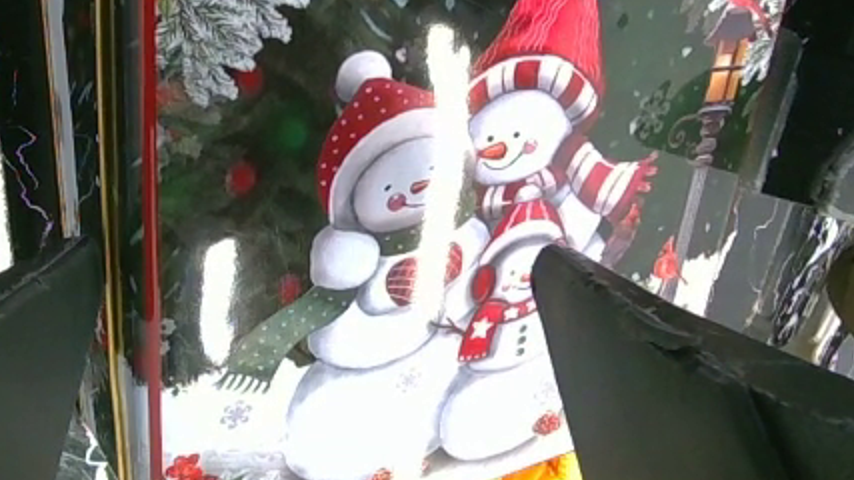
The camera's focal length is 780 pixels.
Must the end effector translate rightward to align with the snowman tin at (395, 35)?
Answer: Yes.
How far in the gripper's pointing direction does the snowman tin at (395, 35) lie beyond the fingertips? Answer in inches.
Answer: 1.1 inches.
